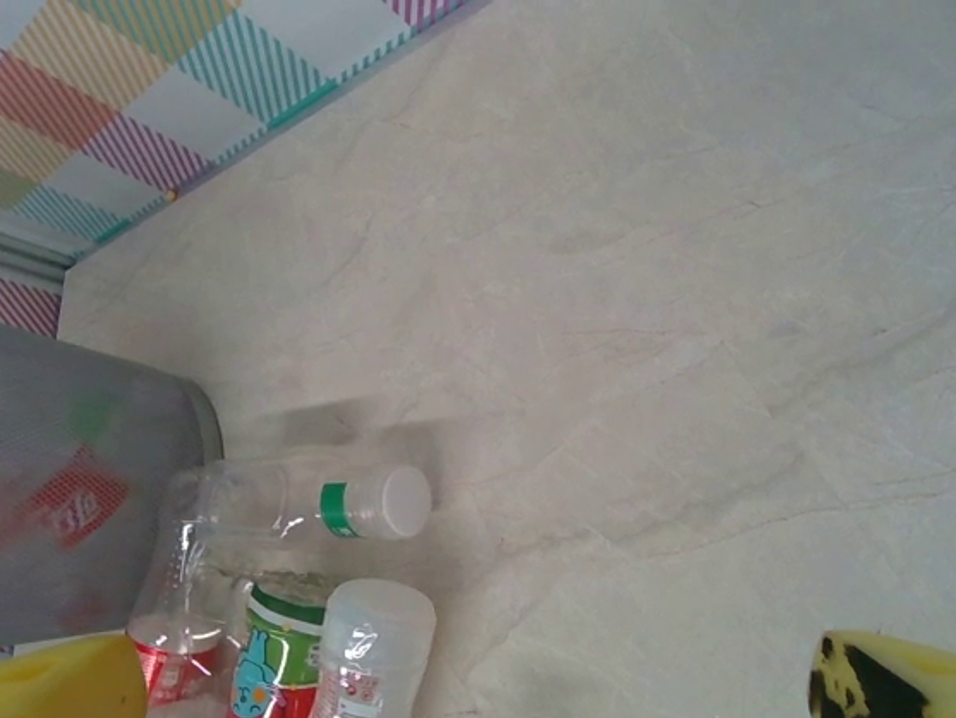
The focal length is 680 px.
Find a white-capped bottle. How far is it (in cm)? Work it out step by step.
Location: (378, 626)
Endpoints: (317, 697), (410, 714)
Span in the image = √((410 − 317)² + (714 − 697)²) = 95 px
Real span ≈ 4.7 cm
Depth = focal length × real span ÷ span in the image = 680 × 4.7 ÷ 95 = 33.6 cm
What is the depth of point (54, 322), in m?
0.849
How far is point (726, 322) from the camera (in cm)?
29.6
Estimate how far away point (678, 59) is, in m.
0.334
